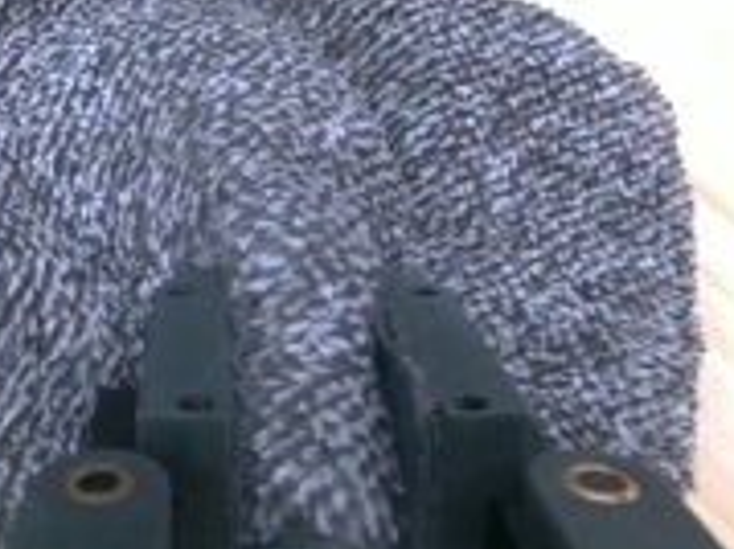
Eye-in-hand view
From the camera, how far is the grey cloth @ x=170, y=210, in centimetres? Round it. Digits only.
9

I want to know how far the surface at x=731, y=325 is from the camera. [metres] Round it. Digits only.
0.17

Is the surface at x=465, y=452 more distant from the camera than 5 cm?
yes

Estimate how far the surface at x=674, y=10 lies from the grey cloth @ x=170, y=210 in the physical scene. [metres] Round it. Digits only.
0.15

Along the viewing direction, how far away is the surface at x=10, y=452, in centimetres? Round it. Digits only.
8

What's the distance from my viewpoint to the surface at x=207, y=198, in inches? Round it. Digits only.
4

